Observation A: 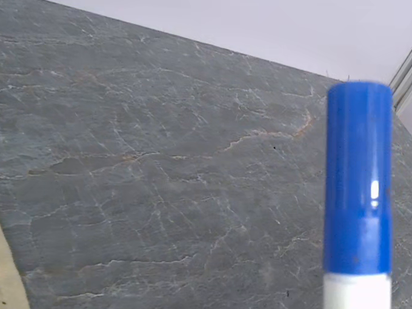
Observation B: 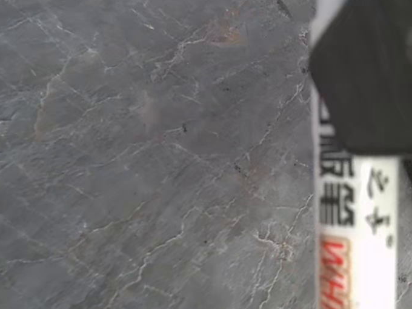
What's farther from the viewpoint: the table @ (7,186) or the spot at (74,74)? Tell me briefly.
the spot at (74,74)
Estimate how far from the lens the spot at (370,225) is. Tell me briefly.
Approximately 5.7 centimeters.
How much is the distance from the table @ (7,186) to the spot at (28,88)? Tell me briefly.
Estimated: 5.6 centimeters.
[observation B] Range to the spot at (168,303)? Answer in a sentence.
The camera is 19.4 centimeters from the spot at (168,303).
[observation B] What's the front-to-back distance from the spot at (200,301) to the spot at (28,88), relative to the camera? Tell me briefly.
Approximately 6.6 centimeters.
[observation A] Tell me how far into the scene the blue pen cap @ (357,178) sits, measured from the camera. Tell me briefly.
Somewhere near 7.2 centimeters.
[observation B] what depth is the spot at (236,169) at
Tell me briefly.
23.5 centimeters, roughly.
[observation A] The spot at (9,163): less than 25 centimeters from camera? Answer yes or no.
No.
